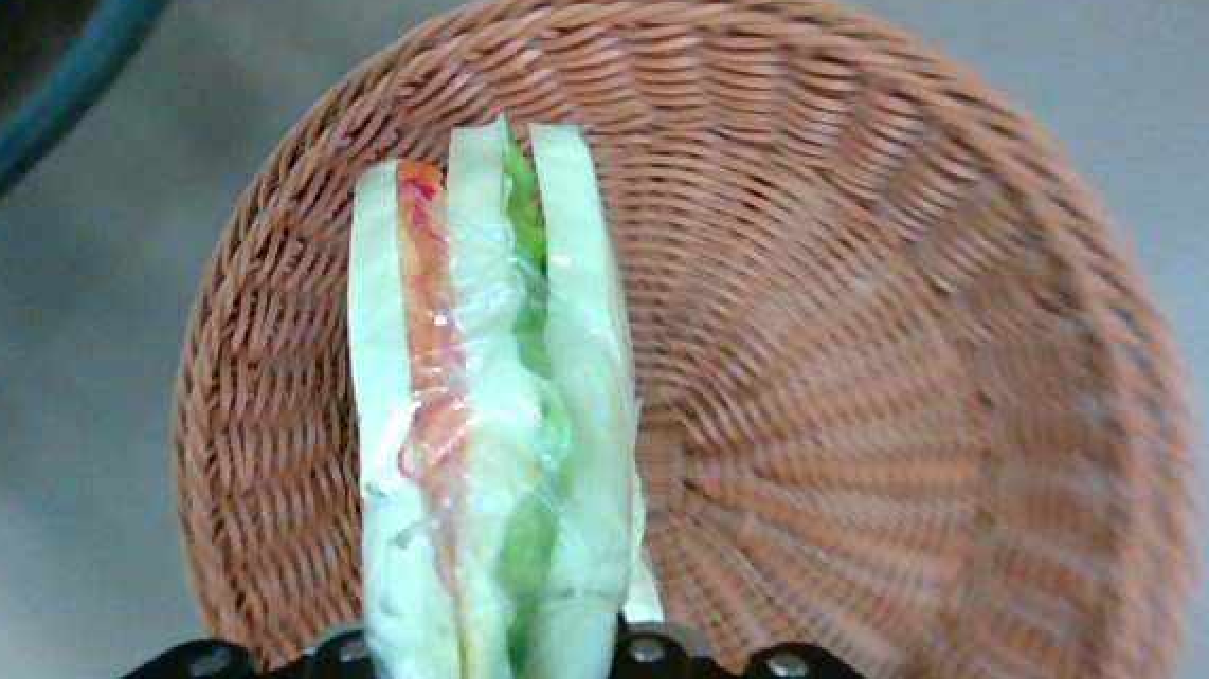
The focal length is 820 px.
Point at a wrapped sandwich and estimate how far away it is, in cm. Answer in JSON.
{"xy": [481, 476], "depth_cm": 11.2}
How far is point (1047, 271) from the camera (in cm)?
21.0
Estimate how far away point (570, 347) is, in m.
0.124
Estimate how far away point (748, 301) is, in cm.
26.2
